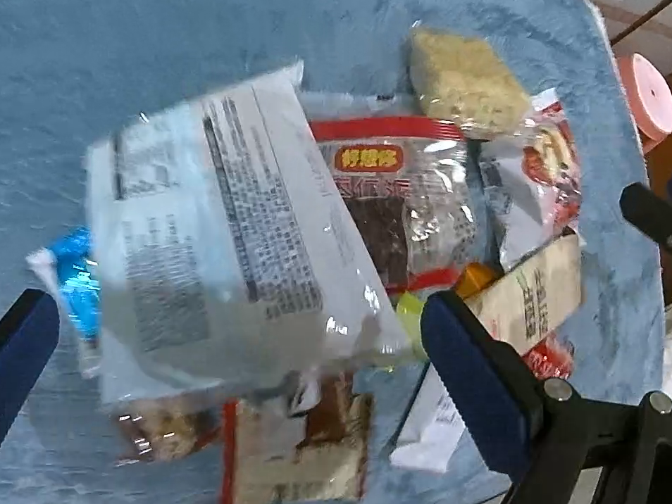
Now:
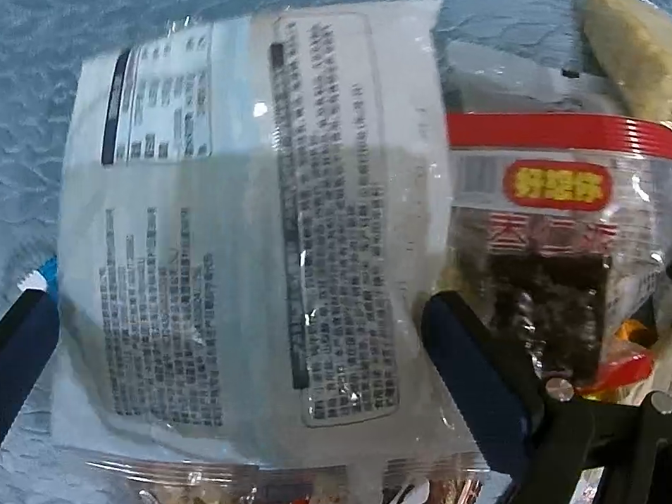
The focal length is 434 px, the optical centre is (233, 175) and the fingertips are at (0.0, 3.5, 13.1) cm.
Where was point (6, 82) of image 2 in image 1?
[2, 136]
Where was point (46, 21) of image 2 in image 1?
[27, 92]
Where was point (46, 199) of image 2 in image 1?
[39, 214]
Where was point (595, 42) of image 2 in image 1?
[411, 71]
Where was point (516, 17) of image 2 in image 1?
[353, 62]
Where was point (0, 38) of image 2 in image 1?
out of view
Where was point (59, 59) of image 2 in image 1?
[38, 119]
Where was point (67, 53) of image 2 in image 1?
[46, 114]
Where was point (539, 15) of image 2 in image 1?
[372, 58]
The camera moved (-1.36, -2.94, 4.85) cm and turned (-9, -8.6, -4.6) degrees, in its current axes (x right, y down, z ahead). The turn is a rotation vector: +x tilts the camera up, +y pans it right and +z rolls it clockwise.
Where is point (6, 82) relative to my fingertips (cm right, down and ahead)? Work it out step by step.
Same point in image 1: (2, 136)
Lens distortion: too large to triangulate
Estimated depth ≈ 21.7 cm
Right of the camera ≈ -12.8 cm
Down from the camera ≈ -5.3 cm
From the fingertips = (right, down, depth) - fingertips = (-12.8, -5.3, 21.7) - (0.0, 3.5, 13.1) = (-12.8, -8.8, 8.6) cm
Between the fingers? no
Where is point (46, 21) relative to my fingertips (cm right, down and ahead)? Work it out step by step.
Same point in image 1: (27, 92)
Lens distortion: too large to triangulate
Estimated depth ≈ 21.7 cm
Right of the camera ≈ -10.5 cm
Down from the camera ≈ -8.6 cm
From the fingertips = (right, down, depth) - fingertips = (-10.5, -8.6, 21.7) - (0.0, 3.5, 13.1) = (-10.5, -12.1, 8.6) cm
Between the fingers? no
